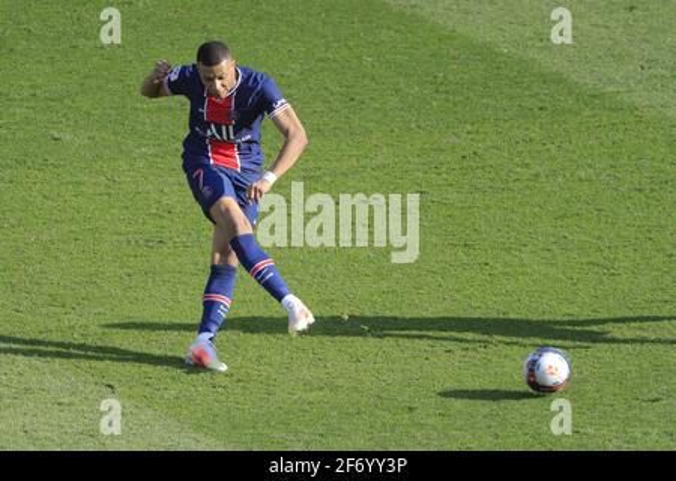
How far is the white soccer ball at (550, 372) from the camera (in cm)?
1873.4
